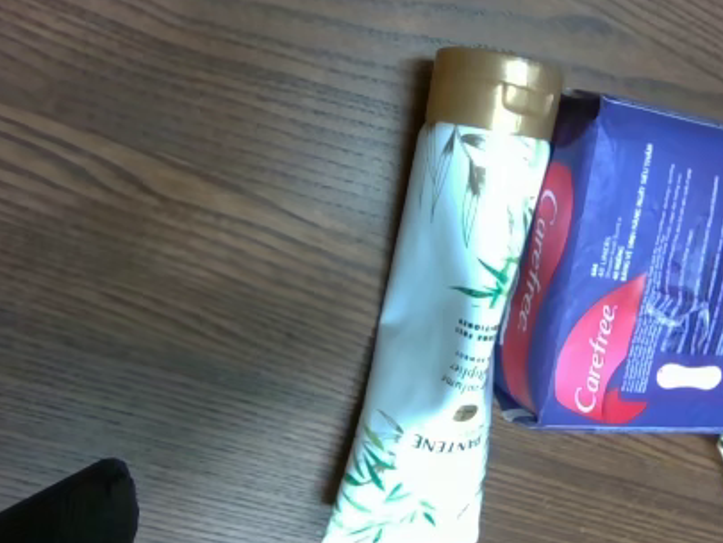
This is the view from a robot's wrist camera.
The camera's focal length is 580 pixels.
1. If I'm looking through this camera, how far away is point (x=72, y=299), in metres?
0.232
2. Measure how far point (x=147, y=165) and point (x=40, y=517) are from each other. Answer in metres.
0.170
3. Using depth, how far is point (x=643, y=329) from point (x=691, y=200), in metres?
0.049
